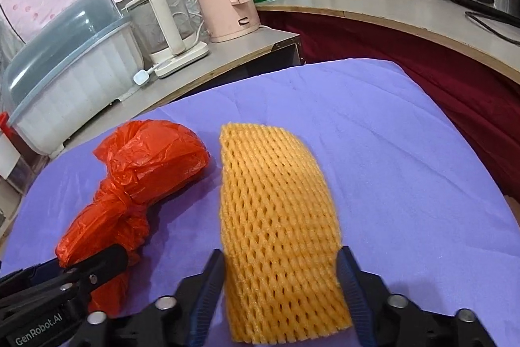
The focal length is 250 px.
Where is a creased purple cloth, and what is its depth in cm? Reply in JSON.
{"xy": [424, 217], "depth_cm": 13.3}
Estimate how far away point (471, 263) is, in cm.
10.8
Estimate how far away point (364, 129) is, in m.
0.188
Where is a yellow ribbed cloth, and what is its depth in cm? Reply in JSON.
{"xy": [278, 219], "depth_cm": 12.7}
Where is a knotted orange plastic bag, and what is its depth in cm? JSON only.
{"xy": [149, 158], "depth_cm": 13.9}
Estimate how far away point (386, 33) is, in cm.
33.3
